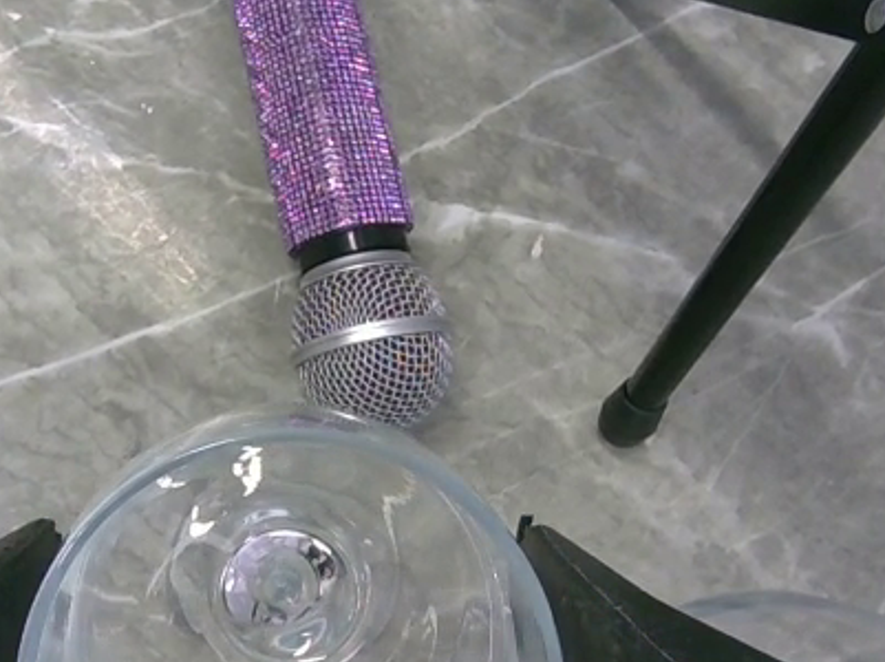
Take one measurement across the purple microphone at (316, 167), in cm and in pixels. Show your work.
Real span ≈ 3.9 cm
Edges: (271, 176), (395, 154)
Apparent span = √((395 - 271)² + (176 - 154)²) = 126 px
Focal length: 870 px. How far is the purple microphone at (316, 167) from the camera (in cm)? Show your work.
Distance = focal length × real span / apparent span = 870 × 3.9 / 126 = 26.9 cm
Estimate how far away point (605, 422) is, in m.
0.295
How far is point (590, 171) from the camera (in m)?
0.306
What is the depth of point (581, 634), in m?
0.108
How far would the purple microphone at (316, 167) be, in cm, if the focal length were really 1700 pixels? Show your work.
Distance = focal length × real span / apparent span = 1700 × 3.9 / 126 = 52.6 cm
